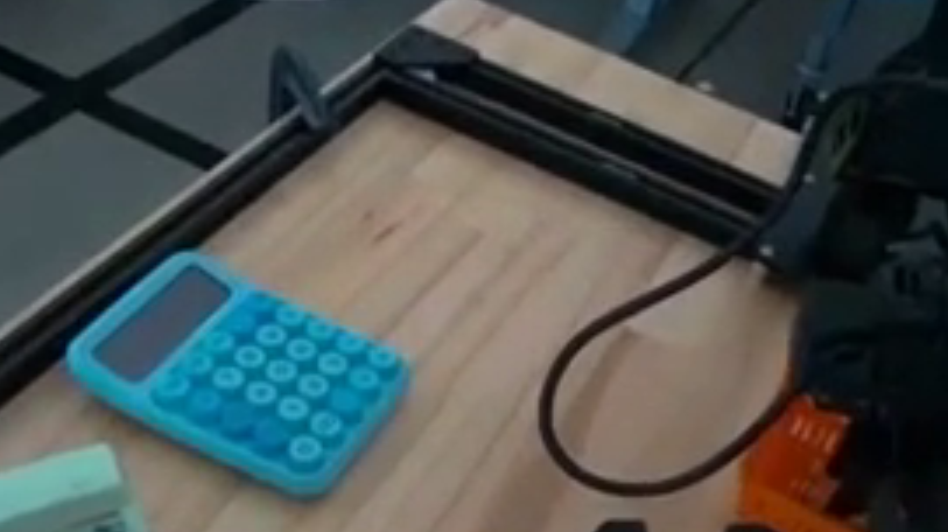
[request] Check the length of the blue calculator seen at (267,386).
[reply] 15.7 cm
